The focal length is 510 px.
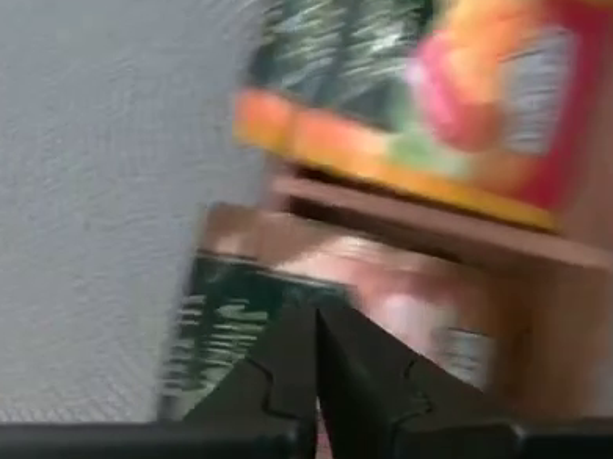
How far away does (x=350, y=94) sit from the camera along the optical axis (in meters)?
0.116

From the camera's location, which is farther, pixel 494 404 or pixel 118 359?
pixel 118 359

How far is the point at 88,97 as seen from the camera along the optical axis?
0.192m

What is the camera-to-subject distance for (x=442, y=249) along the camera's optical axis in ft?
0.402

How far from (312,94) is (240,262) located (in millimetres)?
41

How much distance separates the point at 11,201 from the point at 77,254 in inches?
1.62

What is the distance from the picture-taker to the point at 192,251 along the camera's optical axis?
17.7 centimetres

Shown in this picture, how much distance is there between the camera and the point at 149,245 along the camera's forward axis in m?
0.182

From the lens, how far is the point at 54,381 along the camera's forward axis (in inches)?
7.53

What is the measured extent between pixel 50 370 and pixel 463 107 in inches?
6.92

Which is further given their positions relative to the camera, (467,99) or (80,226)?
(80,226)

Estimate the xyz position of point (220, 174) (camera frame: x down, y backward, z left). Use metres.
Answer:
(-0.019, -0.175, 0.030)

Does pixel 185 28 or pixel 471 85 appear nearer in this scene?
pixel 471 85

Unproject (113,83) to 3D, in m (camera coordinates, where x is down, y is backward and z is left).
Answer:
(-0.056, -0.189, 0.075)

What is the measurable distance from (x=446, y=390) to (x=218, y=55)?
14.7cm

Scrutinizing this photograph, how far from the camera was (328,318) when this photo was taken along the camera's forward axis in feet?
0.300

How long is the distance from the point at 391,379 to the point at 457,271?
5.7 cm

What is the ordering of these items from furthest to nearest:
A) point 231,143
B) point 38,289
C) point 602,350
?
point 38,289
point 231,143
point 602,350

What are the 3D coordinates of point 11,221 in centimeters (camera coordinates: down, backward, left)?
(-0.3, -20.0, 12.3)

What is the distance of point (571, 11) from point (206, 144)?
0.114 meters

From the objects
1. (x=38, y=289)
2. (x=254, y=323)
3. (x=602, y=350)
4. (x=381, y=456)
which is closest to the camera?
(x=381, y=456)

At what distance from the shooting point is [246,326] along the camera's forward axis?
0.112m

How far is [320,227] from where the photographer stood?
11.6 cm
